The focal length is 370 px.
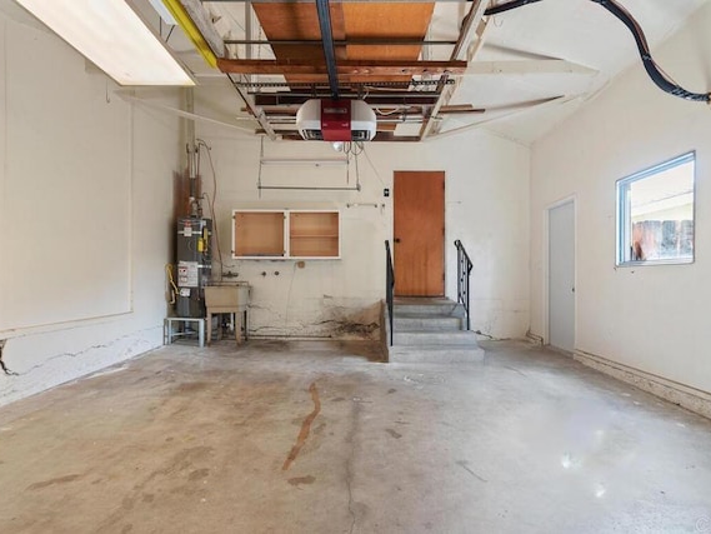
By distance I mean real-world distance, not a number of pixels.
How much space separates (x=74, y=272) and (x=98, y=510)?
292cm

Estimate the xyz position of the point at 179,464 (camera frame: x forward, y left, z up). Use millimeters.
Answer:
(2131, 1002, -1125)

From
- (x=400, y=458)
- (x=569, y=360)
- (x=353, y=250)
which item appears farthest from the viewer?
(x=353, y=250)

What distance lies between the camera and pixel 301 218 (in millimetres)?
6068

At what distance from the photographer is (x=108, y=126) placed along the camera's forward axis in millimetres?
4348

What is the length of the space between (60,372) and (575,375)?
5266 millimetres

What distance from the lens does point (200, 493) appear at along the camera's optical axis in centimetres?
186

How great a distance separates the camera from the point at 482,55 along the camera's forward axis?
4.03 m

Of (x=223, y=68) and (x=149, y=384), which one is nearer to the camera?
(x=223, y=68)

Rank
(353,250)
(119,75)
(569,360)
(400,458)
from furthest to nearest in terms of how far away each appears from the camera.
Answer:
(353,250) → (569,360) → (119,75) → (400,458)

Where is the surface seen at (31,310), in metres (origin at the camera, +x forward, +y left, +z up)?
(3.35, 2.87, -0.39)

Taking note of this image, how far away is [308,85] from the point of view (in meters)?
3.20

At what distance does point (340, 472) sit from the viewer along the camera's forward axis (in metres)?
2.05

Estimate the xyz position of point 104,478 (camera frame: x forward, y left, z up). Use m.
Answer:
(1.99, 1.33, -1.12)

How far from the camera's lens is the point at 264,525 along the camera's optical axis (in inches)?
64.0

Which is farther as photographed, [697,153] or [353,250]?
[353,250]

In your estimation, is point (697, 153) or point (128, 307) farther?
point (128, 307)

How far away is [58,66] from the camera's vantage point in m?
3.62

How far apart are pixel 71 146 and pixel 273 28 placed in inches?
107

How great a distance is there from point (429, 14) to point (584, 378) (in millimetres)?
3742

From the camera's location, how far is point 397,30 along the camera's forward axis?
7.79 feet

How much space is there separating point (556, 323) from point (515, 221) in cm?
178

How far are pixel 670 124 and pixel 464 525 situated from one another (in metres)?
3.67
